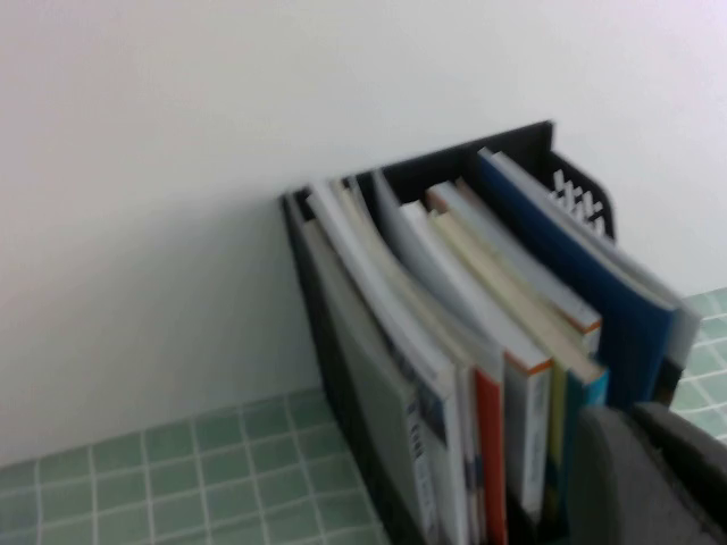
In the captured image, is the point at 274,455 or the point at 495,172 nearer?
the point at 495,172

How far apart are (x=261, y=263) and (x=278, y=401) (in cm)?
18.9

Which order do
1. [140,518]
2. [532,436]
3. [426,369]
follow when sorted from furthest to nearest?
1. [140,518]
2. [532,436]
3. [426,369]

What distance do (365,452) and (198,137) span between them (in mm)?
302

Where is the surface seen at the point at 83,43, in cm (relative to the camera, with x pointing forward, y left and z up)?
(45.5, 18.3, 15.3)

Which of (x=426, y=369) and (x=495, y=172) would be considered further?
(x=495, y=172)

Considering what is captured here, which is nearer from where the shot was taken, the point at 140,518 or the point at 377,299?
the point at 377,299

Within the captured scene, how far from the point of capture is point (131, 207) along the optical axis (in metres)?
0.542

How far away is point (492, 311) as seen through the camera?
1.470 feet

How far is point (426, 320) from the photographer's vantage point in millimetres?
408

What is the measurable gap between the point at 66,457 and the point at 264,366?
209 mm

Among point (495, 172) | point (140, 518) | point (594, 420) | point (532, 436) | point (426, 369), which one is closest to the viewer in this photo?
point (594, 420)

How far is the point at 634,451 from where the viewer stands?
95 millimetres

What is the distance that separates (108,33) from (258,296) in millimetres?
267

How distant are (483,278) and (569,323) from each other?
0.064m

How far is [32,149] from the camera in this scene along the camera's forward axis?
1.605ft

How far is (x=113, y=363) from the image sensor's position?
2.104 ft

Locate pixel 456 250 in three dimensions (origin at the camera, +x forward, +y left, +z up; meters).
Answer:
(0.494, -0.065, 0.020)

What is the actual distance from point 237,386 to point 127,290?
0.569 ft

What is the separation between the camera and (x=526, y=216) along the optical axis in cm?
51.9

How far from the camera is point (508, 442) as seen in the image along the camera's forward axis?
482 millimetres

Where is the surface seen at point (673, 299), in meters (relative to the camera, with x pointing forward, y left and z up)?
(0.415, -0.184, -0.013)

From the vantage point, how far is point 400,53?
1.726 feet
